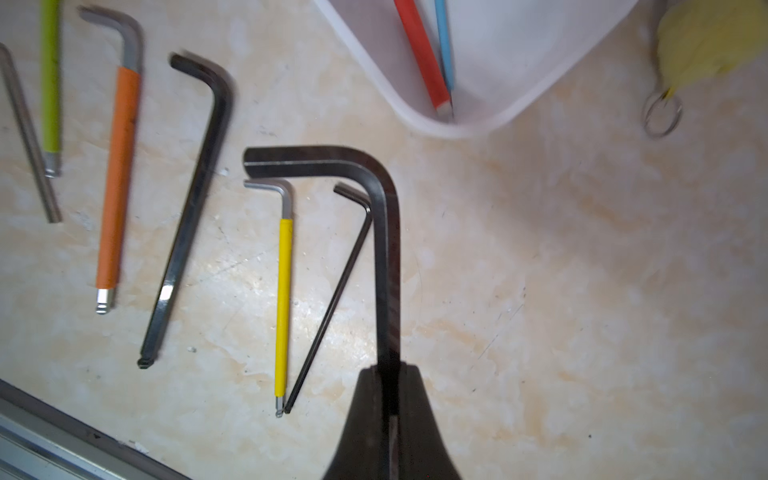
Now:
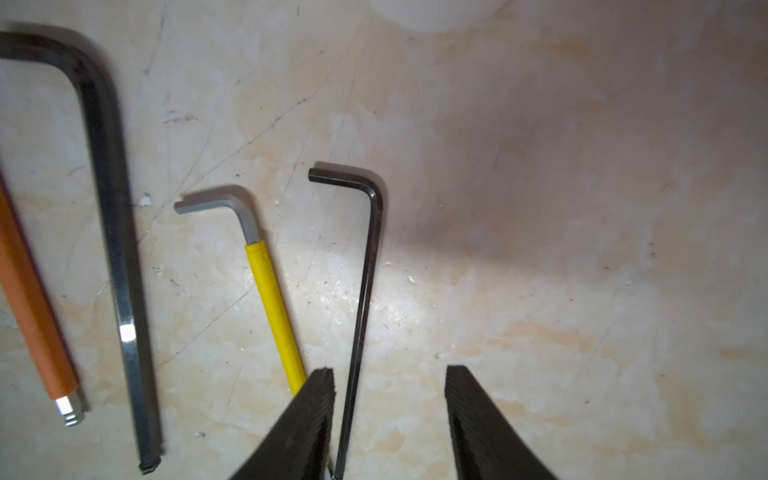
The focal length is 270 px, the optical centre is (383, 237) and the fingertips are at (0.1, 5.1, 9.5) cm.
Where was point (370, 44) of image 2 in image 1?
[388, 129]
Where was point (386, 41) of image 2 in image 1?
[398, 131]
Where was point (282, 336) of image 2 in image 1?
[283, 286]
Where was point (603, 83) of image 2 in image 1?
[508, 189]
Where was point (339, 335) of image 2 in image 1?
[321, 297]
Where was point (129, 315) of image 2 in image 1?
[183, 242]
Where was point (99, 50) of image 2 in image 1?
[233, 82]
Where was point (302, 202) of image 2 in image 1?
[324, 203]
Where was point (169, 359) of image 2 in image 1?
[193, 283]
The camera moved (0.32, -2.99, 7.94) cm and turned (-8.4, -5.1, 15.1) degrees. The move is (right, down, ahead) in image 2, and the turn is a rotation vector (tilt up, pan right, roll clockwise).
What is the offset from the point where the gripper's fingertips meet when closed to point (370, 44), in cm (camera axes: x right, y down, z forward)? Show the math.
Match in image 1: (388, 129)
Lens distortion: small
Corrected for the turn = (388, 129) rotated by (8.4, 5.1, -15.1) degrees = (377, 80)
Parallax in y = 80 - 44 = 36 px
Pixels from centre = 80 - 237 = -157 px
Depth = (focal length · move down - pixels from centre · move ahead) / parallax = (270 · (-2.99) - (-157) · 7.94) / 36 = (-807.3 - (-1246.58)) / 36 = 439.28 / 36 = 12.2 cm
Right of the camera ≈ -0.6 cm
Down from the camera ≈ -8.1 cm
From the fingertips = (right, down, depth) - fingertips = (-0.6, -8.1, 12.2) - (0.1, 5.1, 9.5) = (-0.7, -13.2, 2.7) cm
Would closing now pinch that exact spot? no
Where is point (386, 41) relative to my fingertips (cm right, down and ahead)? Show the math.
Match in image 1: (398, 131)
Lens distortion: small
Corrected for the turn = (398, 131) rotated by (8.4, 5.1, -15.1) degrees = (388, 78)
Parallax in y = 78 - 41 = 37 px
Pixels from centre = 78 - 237 = -159 px
Depth = (focal length · move down - pixels from centre · move ahead) / parallax = (270 · (-2.99) - (-159) · 7.94) / 37 = (-807.3 - (-1262.46)) / 37 = 455.16 / 37 = 12.3 cm
Right of the camera ≈ 0.1 cm
Down from the camera ≈ -8.4 cm
From the fingertips = (right, down, depth) - fingertips = (0.1, -8.4, 12.3) - (0.1, 5.1, 9.5) = (0.0, -13.5, 2.8) cm
Would closing now pinch that exact spot? no
